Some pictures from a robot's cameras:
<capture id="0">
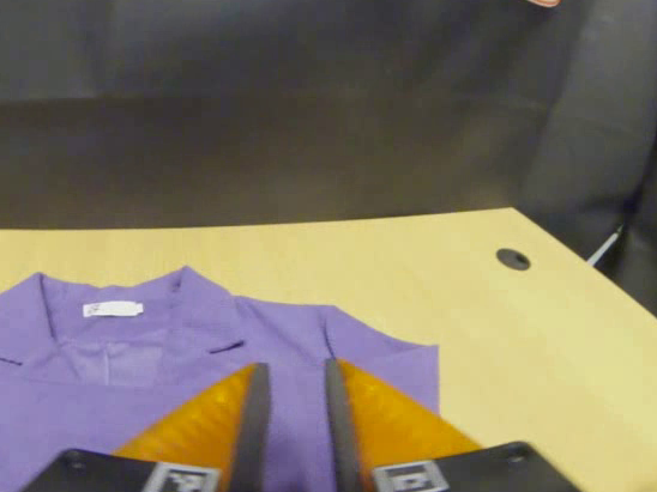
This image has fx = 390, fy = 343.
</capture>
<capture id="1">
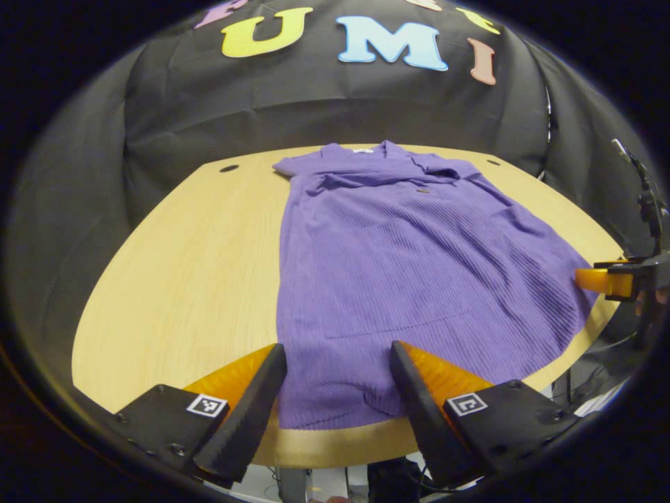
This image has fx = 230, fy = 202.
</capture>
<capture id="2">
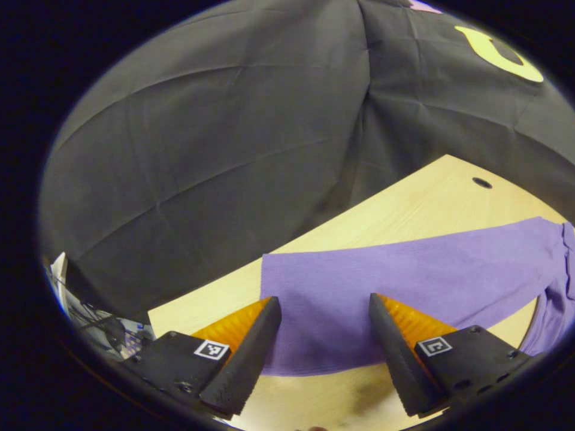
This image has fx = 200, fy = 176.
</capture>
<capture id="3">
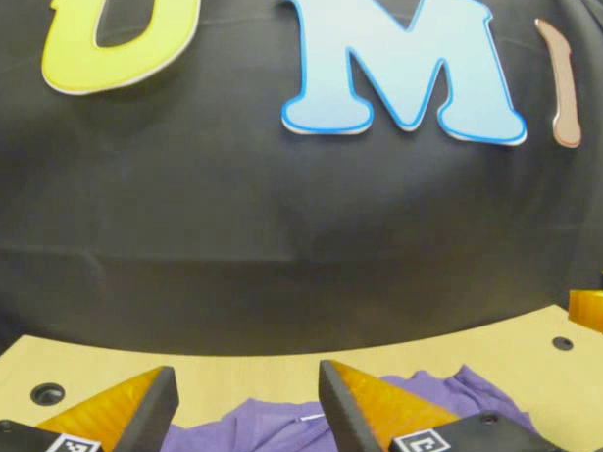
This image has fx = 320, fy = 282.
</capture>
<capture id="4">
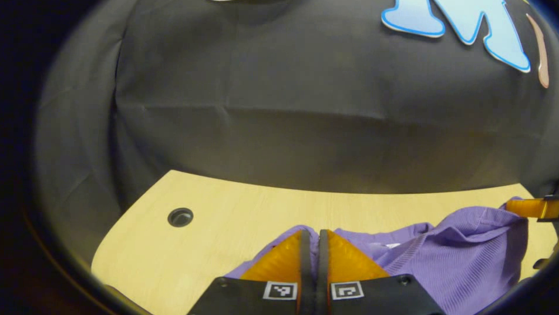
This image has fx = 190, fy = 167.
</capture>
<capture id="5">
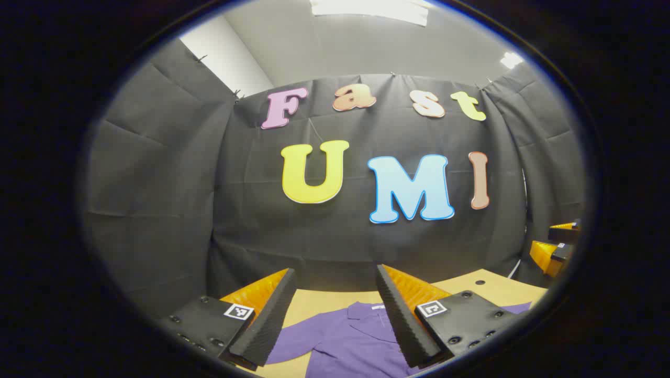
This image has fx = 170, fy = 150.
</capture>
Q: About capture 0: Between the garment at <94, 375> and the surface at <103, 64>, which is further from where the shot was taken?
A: the surface at <103, 64>
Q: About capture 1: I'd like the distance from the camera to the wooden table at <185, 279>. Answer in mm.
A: 224 mm
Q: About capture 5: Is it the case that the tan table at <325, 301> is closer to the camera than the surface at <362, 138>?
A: yes
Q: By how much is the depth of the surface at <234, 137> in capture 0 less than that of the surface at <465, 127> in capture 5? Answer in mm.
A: 285 mm
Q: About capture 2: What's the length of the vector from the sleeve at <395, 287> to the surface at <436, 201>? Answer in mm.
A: 218 mm
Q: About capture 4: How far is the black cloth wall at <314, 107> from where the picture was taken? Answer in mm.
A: 310 mm
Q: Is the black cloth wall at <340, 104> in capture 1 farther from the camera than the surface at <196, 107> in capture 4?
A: yes
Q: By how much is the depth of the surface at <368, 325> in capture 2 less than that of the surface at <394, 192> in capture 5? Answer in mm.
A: 576 mm
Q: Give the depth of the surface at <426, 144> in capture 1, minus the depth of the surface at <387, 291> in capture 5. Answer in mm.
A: 617 mm
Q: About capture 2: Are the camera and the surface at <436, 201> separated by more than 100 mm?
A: yes
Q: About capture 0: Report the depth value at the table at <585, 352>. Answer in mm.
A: 356 mm
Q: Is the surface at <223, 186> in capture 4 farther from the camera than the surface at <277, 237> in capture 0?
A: no
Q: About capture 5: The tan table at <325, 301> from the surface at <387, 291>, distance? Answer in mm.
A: 638 mm
